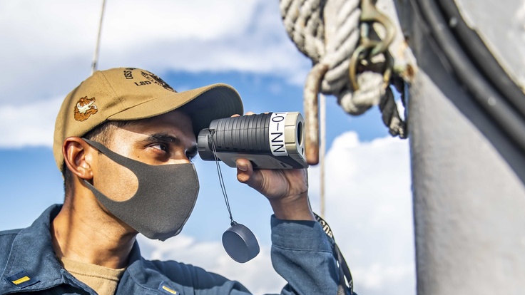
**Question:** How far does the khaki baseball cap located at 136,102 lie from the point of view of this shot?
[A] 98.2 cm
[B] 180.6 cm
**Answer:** [A]

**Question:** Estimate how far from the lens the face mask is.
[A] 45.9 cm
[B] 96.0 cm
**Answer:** [B]

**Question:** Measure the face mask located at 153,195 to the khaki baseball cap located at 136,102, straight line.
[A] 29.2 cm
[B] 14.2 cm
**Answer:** [B]

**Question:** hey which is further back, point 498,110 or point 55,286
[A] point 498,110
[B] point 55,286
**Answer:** [B]

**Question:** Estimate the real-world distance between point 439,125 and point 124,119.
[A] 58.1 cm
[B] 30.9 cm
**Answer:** [A]

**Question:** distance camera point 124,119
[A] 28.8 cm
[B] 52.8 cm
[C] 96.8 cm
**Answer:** [C]

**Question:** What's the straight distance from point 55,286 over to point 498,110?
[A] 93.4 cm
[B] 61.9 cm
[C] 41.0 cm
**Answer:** [B]

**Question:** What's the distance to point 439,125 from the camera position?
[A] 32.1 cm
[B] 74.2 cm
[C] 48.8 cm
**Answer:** [C]

